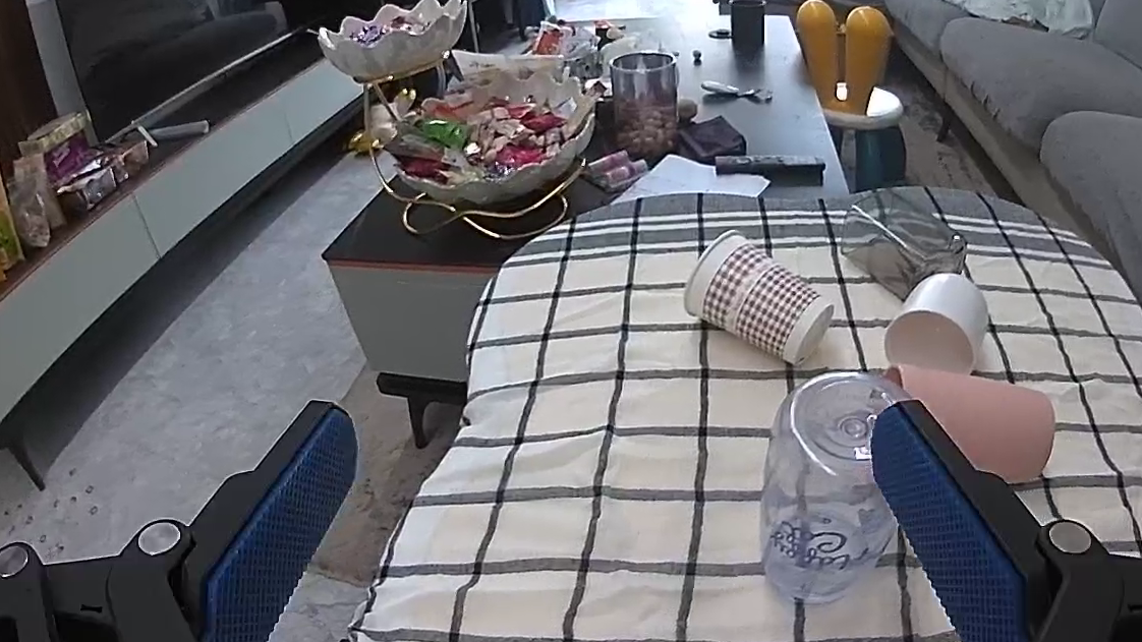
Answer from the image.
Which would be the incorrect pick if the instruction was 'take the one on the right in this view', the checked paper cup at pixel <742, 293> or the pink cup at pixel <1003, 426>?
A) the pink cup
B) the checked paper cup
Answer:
B
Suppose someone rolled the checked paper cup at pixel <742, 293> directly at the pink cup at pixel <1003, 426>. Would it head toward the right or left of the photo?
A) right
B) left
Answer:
A
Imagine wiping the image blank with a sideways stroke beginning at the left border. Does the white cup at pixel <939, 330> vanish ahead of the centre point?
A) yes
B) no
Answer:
B
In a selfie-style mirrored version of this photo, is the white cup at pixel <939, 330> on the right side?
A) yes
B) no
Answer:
B
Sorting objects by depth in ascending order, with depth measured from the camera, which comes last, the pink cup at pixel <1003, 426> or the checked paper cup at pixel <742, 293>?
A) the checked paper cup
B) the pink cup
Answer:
A
